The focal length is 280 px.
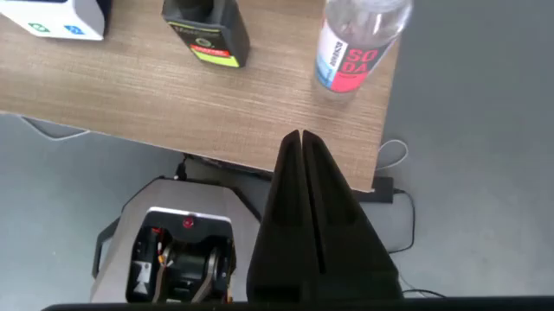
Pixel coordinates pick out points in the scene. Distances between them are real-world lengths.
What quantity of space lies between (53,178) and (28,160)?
0.12 m

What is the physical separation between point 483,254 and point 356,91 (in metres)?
1.01

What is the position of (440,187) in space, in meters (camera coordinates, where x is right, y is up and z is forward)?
(0.579, -0.119, 1.004)

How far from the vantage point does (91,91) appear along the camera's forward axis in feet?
1.18

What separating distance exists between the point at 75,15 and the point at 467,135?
1156mm

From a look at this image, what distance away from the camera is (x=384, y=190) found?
1.00 metres

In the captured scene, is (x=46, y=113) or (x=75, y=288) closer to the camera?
(x=46, y=113)

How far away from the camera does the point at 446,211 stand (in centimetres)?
99.5

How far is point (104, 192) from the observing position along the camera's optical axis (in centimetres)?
104.8

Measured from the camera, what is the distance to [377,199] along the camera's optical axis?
1.00 m

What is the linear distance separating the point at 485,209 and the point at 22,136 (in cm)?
174.0

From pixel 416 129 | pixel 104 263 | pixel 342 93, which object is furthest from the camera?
pixel 416 129

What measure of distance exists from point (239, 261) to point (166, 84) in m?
0.59

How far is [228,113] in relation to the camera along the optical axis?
35.0 cm

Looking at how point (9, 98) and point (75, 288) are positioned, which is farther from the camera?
point (75, 288)

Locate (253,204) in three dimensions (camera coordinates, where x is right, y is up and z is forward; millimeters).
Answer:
(-87, -179, 1017)

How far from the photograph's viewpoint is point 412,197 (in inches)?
39.57

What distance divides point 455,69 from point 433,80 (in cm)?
9.3

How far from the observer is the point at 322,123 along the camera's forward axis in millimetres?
343

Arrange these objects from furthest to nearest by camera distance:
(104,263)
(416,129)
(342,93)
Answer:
(416,129) → (104,263) → (342,93)

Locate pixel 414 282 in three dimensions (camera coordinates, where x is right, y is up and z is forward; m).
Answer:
(0.474, -0.447, 0.978)

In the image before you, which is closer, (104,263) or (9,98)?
(9,98)

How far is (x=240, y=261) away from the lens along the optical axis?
0.80 m
